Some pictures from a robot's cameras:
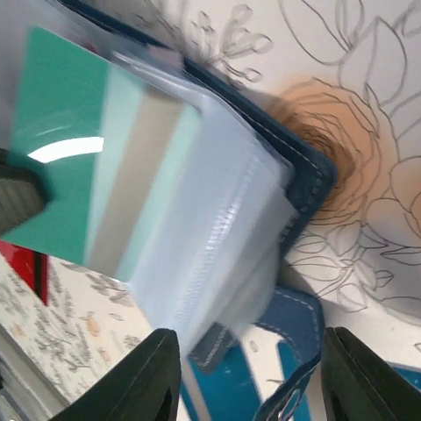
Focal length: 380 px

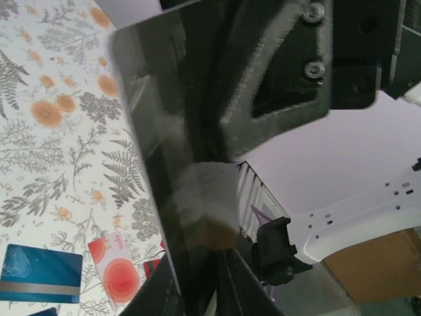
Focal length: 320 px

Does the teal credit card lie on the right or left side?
left
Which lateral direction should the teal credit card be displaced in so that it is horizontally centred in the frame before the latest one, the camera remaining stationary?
right
